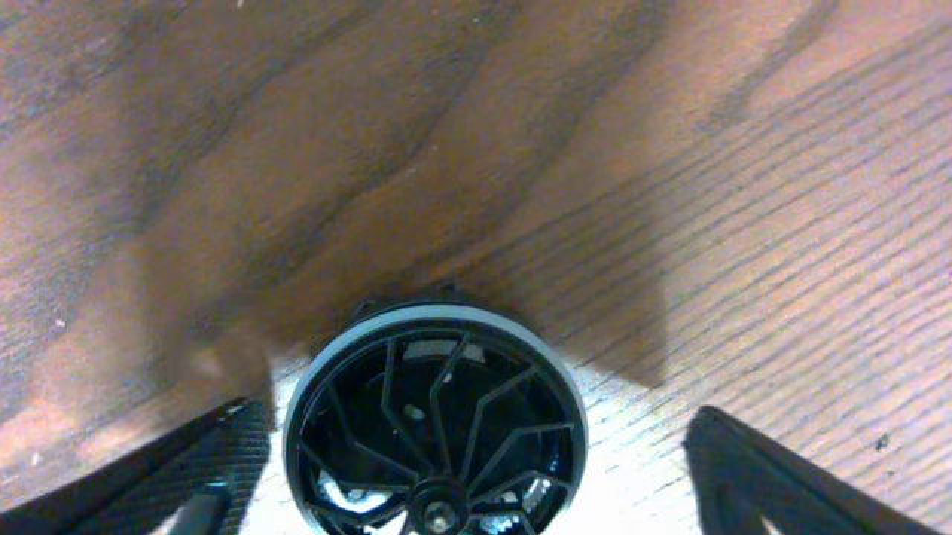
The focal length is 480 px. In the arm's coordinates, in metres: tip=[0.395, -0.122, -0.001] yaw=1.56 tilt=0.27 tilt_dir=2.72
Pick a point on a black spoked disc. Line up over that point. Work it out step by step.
Black spoked disc: at (433, 401)
Going straight down, the gripper lands at: (470, 442)
Offset right in the picture ≈ -0.007 m
Offset up in the picture ≈ 0.016 m
Picture right, in the arm's axes = (cos(yaw), sin(yaw)) = (cos(1.56), sin(1.56)) = (0.011, 1.000)
Picture up, in the arm's axes = (-sin(yaw), cos(yaw)) = (-1.000, 0.011)
Move = offset right · picture right + offset up · picture up = -0.007 · (0.011, 1.000) + 0.016 · (-1.000, 0.011) = (-0.016, -0.007) m
New position = tip + move = (0.395, -0.122) + (-0.016, -0.007) = (0.379, -0.129) m
Length of the move = √((-0.016)² + (-0.007)²) = 0.017 m
Lined up already (within 0.02 m)? 0.017 < 0.02, so yes
